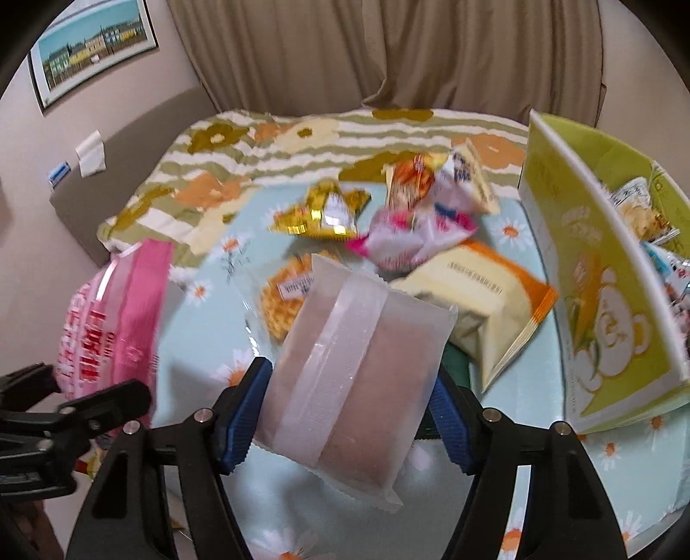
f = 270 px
* **which farther the surface at (163, 267) or the surface at (452, 394):** The surface at (163, 267).
* **lens-to-surface at (458, 510) distance:** 4.8 inches.
* **range offset the surface at (501, 329) behind the surface at (221, 443):** 3.3 inches.
* **sensor-to-surface at (296, 249) distance:** 11.3 inches.
* **distance camera to the surface at (289, 385):** 3.7 inches.
* **distance from the surface at (221, 443) to the surface at (458, 510):** 6.4 inches.
* **distance the surface at (501, 329) to the surface at (296, 249):** 8.7 inches.
